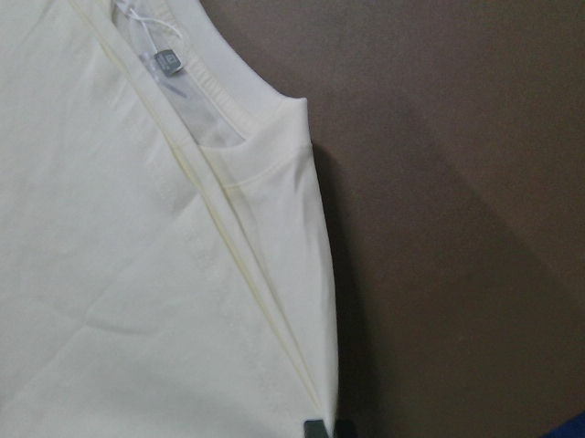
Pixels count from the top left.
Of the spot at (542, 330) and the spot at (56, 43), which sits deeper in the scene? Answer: spot at (56, 43)
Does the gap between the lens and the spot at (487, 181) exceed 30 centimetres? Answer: No
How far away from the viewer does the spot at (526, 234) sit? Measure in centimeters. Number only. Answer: 19.4
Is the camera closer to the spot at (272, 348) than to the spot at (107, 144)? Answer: Yes
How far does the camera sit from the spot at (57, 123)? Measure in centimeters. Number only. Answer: 26.2
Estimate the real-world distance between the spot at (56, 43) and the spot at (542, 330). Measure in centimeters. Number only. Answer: 31.3
